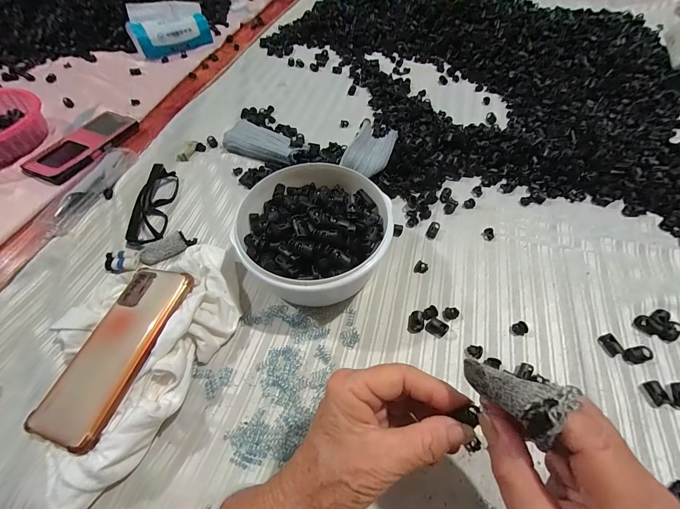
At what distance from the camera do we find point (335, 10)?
70.1 cm

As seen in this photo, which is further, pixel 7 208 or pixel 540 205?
pixel 7 208

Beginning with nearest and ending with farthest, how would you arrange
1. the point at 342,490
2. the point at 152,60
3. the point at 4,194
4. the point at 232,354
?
the point at 342,490, the point at 232,354, the point at 4,194, the point at 152,60

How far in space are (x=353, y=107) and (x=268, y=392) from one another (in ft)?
1.640

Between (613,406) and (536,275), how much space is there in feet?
0.462

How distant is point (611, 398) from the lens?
0.893 feet

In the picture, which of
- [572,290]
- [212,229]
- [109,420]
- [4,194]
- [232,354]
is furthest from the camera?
[4,194]

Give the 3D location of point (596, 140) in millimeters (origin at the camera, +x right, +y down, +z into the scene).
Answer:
(380, -168, 440)

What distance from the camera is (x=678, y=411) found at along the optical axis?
10.64 inches

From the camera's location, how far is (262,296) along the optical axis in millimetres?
339

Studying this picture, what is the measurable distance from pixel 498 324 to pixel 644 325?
0.483 feet

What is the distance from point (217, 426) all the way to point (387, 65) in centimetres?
69.4

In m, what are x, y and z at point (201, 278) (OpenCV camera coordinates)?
(-0.152, 0.026, 0.328)

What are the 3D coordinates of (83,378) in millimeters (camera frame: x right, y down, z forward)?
(-230, 111, 267)

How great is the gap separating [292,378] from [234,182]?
0.295 meters

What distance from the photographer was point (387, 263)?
362 mm

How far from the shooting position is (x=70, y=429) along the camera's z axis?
240mm

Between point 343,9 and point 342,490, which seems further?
point 343,9

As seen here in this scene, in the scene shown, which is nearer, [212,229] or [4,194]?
[212,229]

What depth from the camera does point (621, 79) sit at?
0.522m

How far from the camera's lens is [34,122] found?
0.512 m

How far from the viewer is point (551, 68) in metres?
0.547

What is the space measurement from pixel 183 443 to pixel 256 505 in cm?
12.4
